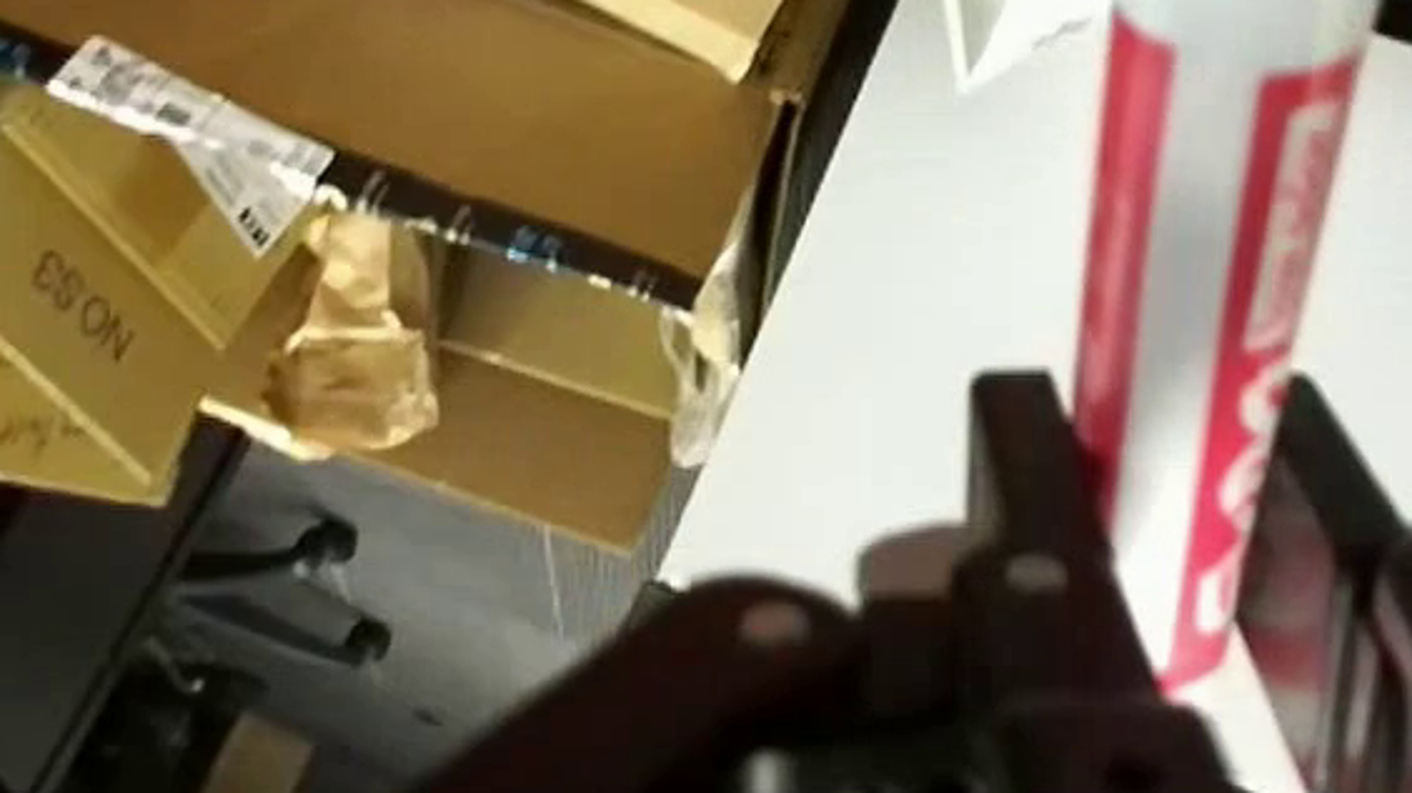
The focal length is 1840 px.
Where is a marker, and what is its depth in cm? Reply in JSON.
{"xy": [1250, 58], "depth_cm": 11.7}
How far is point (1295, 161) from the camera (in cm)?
12.3
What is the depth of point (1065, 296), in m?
0.962
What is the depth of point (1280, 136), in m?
0.121
